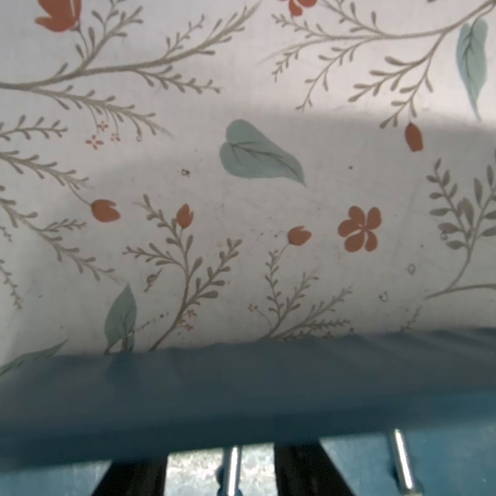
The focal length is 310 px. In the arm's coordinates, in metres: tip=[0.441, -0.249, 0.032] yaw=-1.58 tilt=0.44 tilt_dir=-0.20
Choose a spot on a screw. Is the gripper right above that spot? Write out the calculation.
Screw: at (230, 479)
Where the gripper would land: (212, 395)
Error right in the picture ~ 0.006 m
Error up in the picture ~ -0.028 m
Picture right, in the arm's axes = (cos(yaw), sin(yaw)) = (cos(-1.58), sin(-1.58)) = (-0.009, -1.000)
Picture up, in the arm's axes = (-sin(yaw), cos(yaw)) = (1.000, -0.009)
Move = error right * picture right + error up * picture up = 0.006 * (-0.009, -1.000) + (-0.028) * (1.000, -0.009) = (-0.028, -0.006) m
New position = tip + move = (0.441, -0.249) + (-0.028, -0.006) = (0.413, -0.255) m
Length of the move = sqrt((-0.028)**2 + (-0.006)**2) = 0.029 m
Lined up (within 0.02 m)? 0.029 >= 0.02, so no
